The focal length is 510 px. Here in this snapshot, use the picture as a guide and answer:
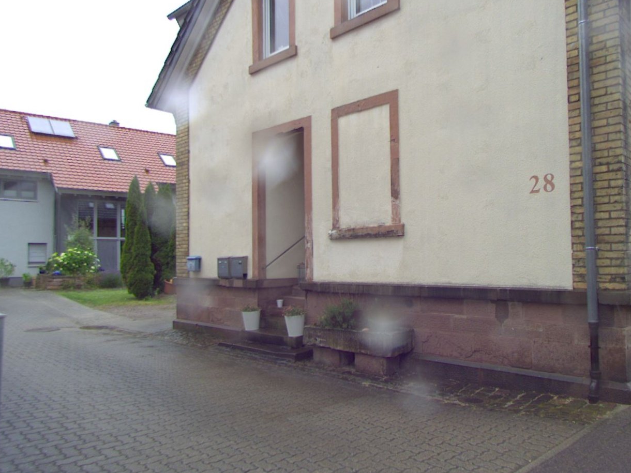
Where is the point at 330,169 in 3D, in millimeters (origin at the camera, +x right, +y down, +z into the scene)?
(244, -1050, 8436)

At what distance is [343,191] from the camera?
8217 millimetres

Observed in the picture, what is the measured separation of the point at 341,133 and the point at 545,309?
4071mm

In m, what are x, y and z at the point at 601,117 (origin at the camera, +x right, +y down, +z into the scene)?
(3.06, -1.23, 5.48)

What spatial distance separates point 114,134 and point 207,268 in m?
25.8

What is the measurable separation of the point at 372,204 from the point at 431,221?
3.61ft

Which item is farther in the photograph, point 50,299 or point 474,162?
point 50,299

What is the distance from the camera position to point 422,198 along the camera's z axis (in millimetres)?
7105

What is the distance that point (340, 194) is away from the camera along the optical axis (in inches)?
323

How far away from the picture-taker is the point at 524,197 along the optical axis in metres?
6.10

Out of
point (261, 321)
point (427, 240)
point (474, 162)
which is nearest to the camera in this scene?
point (474, 162)

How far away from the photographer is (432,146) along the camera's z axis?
7.04 m

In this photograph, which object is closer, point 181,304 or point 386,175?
point 386,175

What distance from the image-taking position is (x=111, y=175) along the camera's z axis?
29.0 meters

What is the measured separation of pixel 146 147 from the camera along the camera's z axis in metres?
33.7

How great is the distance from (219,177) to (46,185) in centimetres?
2072

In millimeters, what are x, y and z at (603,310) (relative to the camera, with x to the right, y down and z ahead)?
(3042, 751, 5396)

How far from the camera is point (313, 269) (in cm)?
860

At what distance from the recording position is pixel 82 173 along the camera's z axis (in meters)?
27.9

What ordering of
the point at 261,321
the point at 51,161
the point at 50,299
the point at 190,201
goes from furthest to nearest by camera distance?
the point at 51,161 → the point at 50,299 → the point at 190,201 → the point at 261,321

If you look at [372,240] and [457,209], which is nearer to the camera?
[457,209]

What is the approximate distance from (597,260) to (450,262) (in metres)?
1.82

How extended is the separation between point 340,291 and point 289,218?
106 inches
